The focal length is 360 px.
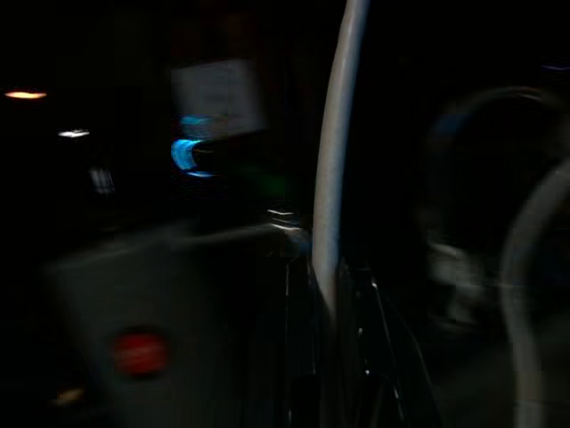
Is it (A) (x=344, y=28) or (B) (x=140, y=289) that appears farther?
(B) (x=140, y=289)

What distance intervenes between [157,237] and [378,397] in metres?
0.253

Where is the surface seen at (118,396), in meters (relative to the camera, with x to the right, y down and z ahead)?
(-0.135, 0.148, 0.287)

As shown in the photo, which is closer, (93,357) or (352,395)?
(352,395)

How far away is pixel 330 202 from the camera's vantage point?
98 mm

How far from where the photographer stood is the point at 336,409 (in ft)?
0.240

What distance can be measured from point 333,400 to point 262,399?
0.017 meters

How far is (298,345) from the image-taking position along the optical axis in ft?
0.228

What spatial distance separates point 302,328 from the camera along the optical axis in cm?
7.3

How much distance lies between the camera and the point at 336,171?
101 mm

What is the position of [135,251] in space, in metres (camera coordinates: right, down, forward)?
(-0.116, 0.031, 0.275)

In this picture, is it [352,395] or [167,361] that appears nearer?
[352,395]

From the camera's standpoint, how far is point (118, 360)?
10.97 inches

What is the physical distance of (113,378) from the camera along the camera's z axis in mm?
282

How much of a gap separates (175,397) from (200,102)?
280 mm

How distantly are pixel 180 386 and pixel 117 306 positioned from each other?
0.280 feet

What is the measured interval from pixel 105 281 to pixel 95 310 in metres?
0.025

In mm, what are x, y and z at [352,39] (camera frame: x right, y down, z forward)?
(17, -45, 96)

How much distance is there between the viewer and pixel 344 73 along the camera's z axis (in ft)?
0.324

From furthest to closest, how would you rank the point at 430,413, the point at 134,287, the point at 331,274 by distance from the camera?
the point at 134,287 → the point at 331,274 → the point at 430,413

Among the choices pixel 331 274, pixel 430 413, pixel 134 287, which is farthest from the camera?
pixel 134 287

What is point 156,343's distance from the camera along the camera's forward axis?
0.283 m

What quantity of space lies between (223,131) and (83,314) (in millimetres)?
216
